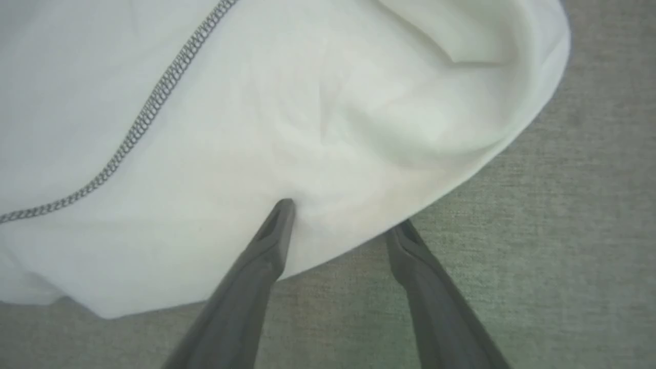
I wonder if the surface at (x=608, y=258) is further away from the camera than the surface at (x=95, y=15). True or false?
False.

Quick check: how far is the surface at (x=58, y=20) from the surface at (x=608, y=258)?
27.1 centimeters.

What's the depth of the surface at (x=45, y=114) in this frame?
12.6 centimeters.

Between the surface at (x=52, y=103) and the surface at (x=45, y=114), what's the distance?
0.7 centimeters.

What distance separates the surface at (x=95, y=15) from the surface at (x=59, y=154)?
7.5 centimeters.

Give me the depth of the surface at (x=59, y=154).
12.5 centimeters.

depth of the surface at (x=58, y=20)
12.6 centimeters.

